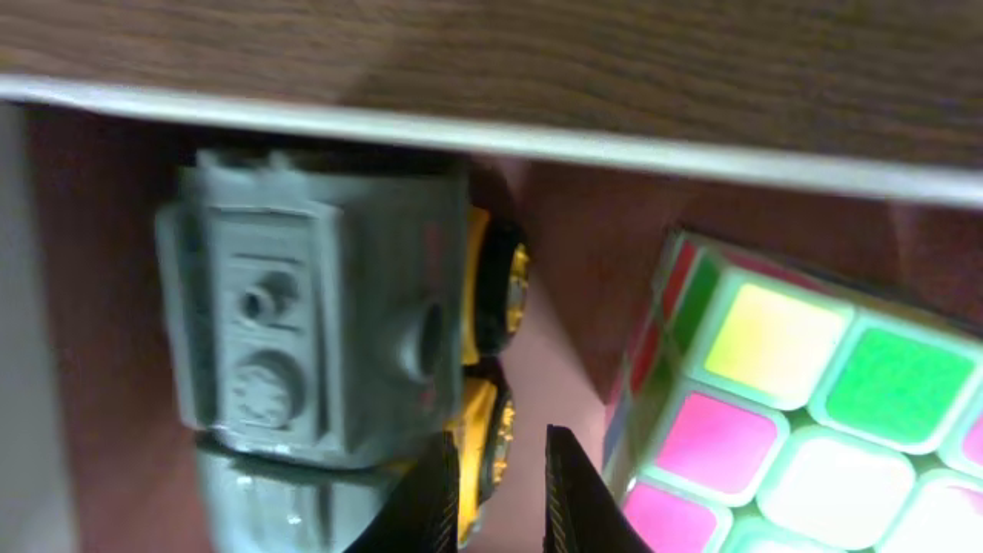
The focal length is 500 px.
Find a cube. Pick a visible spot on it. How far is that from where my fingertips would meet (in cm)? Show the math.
Where the fingertips would meet: pixel (485, 457), depth ≈ 9.5 cm
Cube: pixel (837, 484), depth ≈ 7.7 cm
Forward = object depth - fingertip depth = 7.7 - 9.5 = -1.8 cm
Right of the fingertips ≈ 5.5 cm
Down from the fingertips ≈ -0.2 cm
Distance = sqrt(forward^2 + right^2 + down^2) = sqrt((-1.8)^2 + 5.5^2 + (-0.2)^2) = 5.8 cm
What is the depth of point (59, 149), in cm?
7.5
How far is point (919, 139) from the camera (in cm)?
11.2
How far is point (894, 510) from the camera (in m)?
0.076
